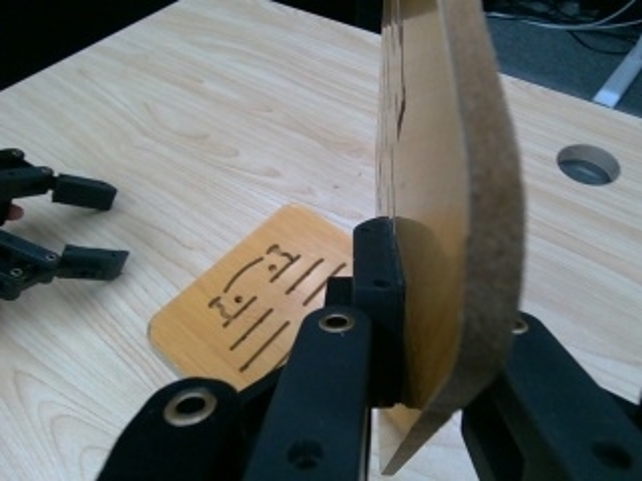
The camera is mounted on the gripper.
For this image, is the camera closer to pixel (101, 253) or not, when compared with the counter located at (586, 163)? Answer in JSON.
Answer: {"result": true}
